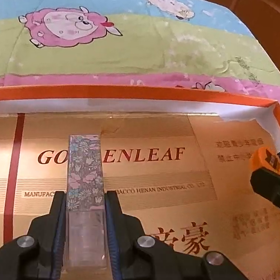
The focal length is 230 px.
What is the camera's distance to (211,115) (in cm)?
21.5

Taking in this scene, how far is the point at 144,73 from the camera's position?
23.1 centimetres

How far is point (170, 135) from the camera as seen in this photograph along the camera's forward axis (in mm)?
192

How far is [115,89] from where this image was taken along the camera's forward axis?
0.168m

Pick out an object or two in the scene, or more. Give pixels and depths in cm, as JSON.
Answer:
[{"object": "slim rectangular case", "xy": [84, 173], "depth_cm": 11.6}, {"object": "cartoon sheep cloth", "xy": [89, 54], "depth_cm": 22.8}]

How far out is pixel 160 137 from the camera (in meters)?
0.188

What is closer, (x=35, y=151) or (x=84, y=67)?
(x=35, y=151)

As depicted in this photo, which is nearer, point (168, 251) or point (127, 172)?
point (168, 251)

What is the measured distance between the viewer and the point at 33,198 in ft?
0.447

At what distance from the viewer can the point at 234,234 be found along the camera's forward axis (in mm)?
159

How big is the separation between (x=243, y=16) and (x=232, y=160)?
2.367 feet

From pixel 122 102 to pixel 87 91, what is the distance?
0.100ft

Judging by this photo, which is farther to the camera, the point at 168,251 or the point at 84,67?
the point at 84,67

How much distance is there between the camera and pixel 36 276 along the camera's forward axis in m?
0.057

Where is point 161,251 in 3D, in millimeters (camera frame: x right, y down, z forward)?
(9, 38, 72)

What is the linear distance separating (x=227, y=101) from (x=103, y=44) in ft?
0.491

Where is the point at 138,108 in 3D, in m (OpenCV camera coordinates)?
(-0.001, -0.026, 0.191)

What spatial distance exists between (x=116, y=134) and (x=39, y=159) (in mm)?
63
